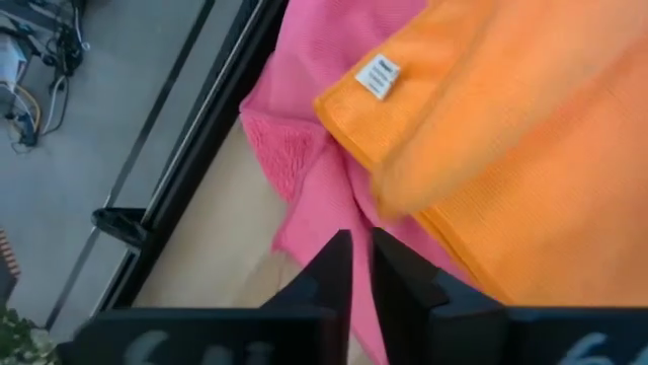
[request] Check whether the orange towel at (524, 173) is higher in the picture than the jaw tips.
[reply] Yes
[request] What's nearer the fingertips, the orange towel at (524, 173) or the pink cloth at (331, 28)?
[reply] The orange towel
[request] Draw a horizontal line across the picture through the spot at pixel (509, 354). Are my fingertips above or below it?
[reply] Above
